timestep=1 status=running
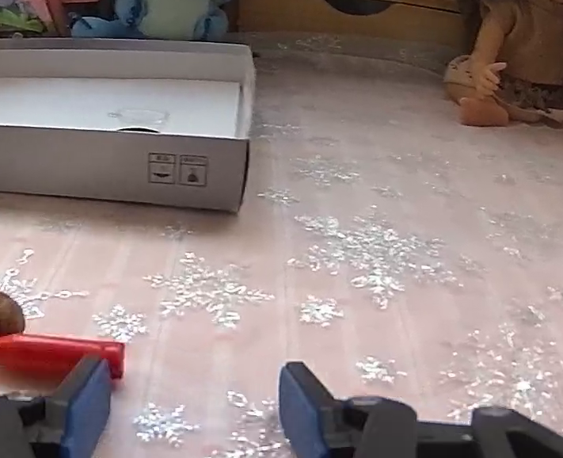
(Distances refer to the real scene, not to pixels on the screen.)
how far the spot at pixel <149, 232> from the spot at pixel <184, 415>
10.5 cm
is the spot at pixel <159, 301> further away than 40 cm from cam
no
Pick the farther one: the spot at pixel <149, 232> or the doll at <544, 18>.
the doll at <544, 18>
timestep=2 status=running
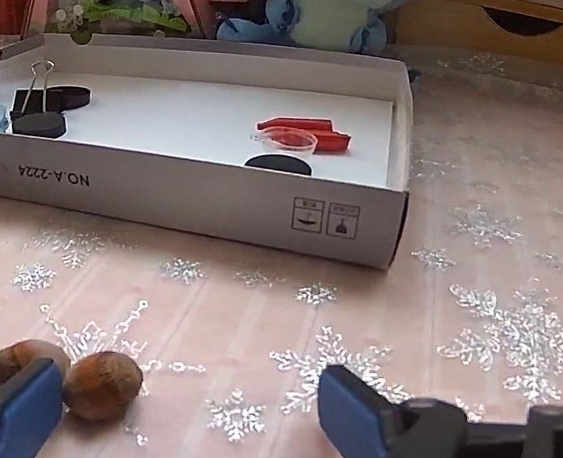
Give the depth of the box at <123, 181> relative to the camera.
24.1 cm
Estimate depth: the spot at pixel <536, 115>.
45.1 cm
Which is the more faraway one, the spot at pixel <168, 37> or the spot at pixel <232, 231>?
the spot at pixel <168, 37>
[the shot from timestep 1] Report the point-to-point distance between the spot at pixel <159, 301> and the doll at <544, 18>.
44.8 cm
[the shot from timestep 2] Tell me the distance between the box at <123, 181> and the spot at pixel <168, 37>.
23.8 cm
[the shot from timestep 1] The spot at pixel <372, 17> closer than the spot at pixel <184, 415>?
no
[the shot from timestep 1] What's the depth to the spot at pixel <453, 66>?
52.4 cm
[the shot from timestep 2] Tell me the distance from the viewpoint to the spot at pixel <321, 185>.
22.4 cm
